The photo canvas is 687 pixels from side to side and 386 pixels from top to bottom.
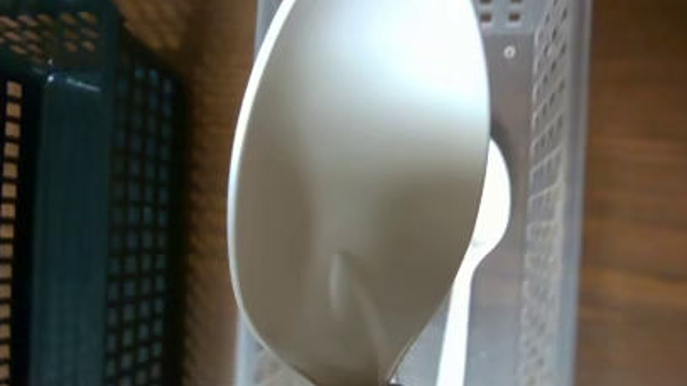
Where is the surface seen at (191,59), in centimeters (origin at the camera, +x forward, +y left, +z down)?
(33.4, 9.1, -7.9)

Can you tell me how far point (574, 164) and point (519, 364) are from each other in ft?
0.41

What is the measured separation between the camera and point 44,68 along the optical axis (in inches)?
13.16

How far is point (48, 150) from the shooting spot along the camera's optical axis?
1.122 feet

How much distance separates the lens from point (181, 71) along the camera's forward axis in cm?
33.5

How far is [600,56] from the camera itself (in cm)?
27.6

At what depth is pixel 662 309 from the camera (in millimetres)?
259

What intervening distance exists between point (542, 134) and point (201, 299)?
0.21 meters

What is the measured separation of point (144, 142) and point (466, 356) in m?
0.20

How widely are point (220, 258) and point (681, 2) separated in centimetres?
27.3

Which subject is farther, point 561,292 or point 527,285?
point 527,285

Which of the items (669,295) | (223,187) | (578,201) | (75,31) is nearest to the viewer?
(578,201)

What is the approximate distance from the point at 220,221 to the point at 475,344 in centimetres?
15.8

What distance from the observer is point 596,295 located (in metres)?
0.27

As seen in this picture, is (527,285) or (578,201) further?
(527,285)

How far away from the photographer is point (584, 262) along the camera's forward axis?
0.27m

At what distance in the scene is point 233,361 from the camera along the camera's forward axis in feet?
1.02

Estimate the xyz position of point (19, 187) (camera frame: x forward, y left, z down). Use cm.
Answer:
(33.1, 19.6, -0.3)

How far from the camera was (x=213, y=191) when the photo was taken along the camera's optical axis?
1.057 feet

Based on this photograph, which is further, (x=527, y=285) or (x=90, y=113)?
(x=90, y=113)

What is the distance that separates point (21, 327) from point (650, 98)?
0.37 m

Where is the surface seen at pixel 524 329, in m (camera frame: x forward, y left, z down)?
(0.270, -0.091, 0.069)

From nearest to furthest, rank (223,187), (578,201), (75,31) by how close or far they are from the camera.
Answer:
1. (578,201)
2. (75,31)
3. (223,187)
